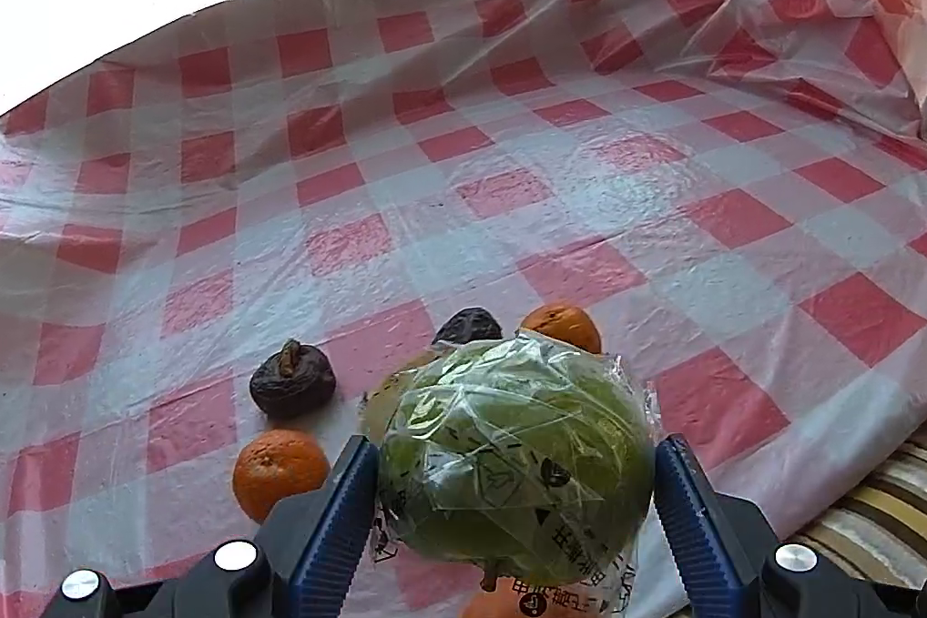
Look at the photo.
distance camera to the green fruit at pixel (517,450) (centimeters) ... 9.2
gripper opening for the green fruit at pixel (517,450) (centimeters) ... 5.2
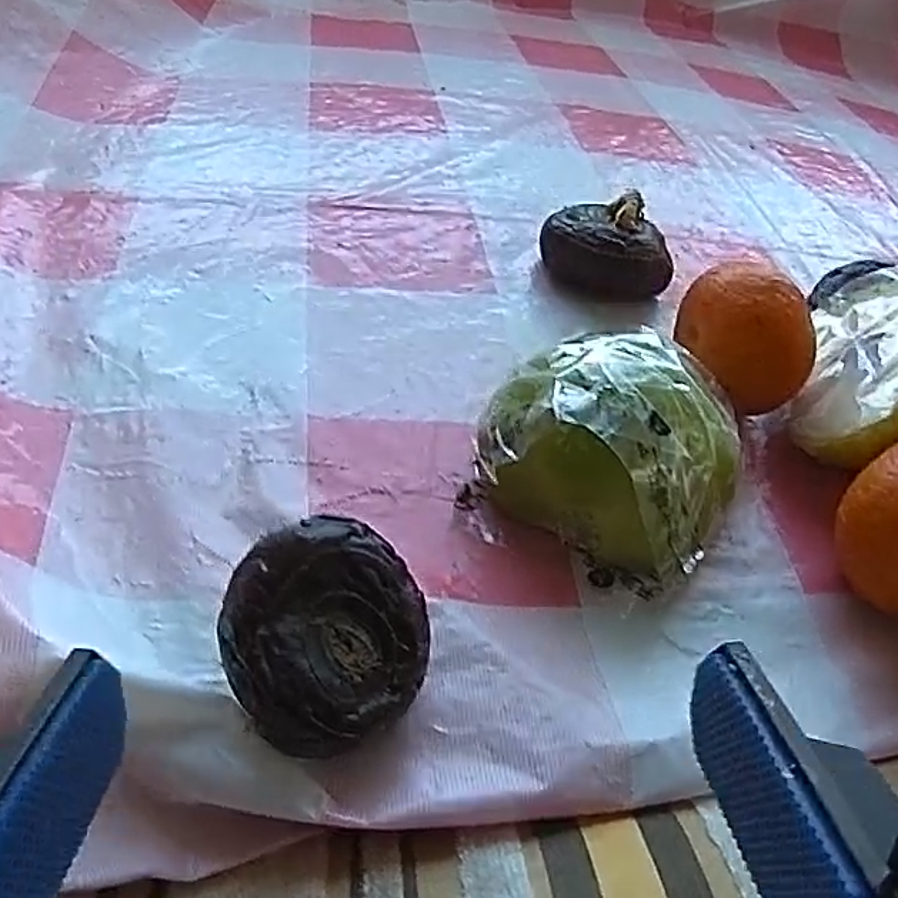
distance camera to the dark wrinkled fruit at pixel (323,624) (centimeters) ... 14.2
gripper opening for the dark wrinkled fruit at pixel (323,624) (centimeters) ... 3.6
